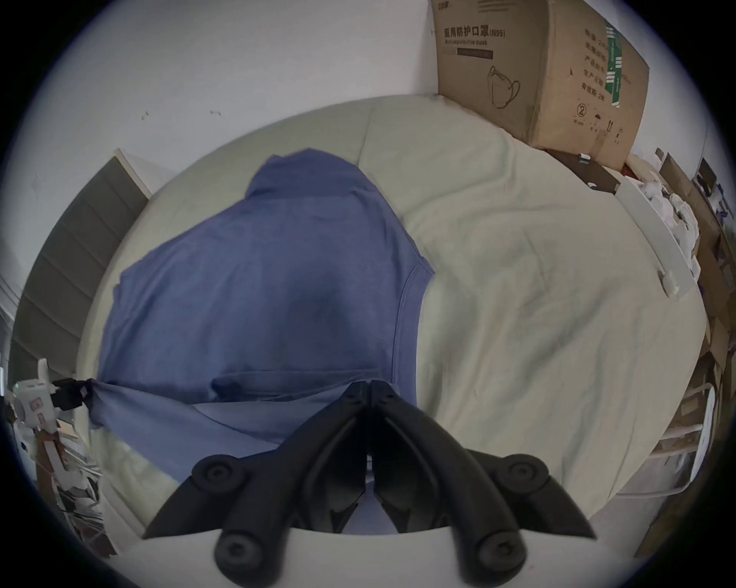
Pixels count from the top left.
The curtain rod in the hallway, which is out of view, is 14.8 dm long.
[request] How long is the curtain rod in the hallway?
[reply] 14.8 dm
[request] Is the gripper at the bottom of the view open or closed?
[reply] The gripper looks closed, with its fingertips together.
[request] depth check: the surface at 534,266 vs the surface at 232,233, which is farther
[reply] surface at 232,233
[request] Which sits further from the lens, the point at 311,175 or the surface at 225,133?
[reply] surface at 225,133
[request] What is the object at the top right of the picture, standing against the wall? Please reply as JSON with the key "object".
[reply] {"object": "cardboard box"}
[request] Estimate the distance from the camera to the surface at 498,242. (Unit: millimetres) Just the number.
[reply] 202
[request] What's the range from the camera to the surface at 450,254 (millimetres)? Just the number.
[reply] 201
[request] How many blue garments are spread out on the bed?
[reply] Just one
